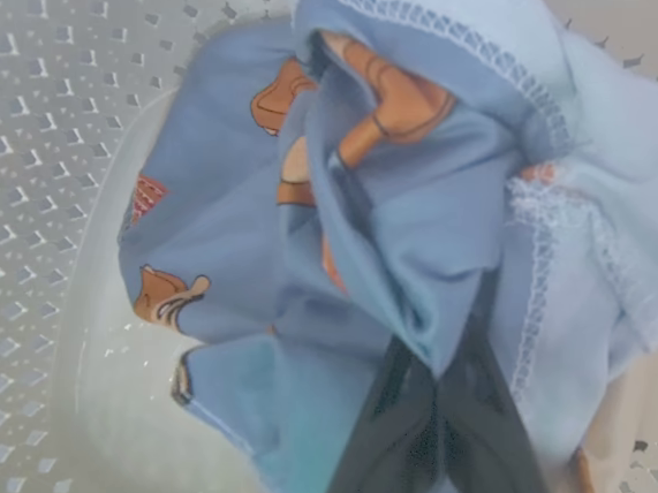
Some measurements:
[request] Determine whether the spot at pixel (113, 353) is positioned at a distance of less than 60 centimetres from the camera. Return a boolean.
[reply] True
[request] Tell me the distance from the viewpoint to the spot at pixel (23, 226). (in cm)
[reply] 22.0 centimetres
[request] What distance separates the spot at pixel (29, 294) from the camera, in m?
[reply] 0.225 metres
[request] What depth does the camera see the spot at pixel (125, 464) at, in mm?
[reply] 232 millimetres
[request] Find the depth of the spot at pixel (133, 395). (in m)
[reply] 0.236 metres
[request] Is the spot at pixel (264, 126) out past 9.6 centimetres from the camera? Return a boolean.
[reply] True
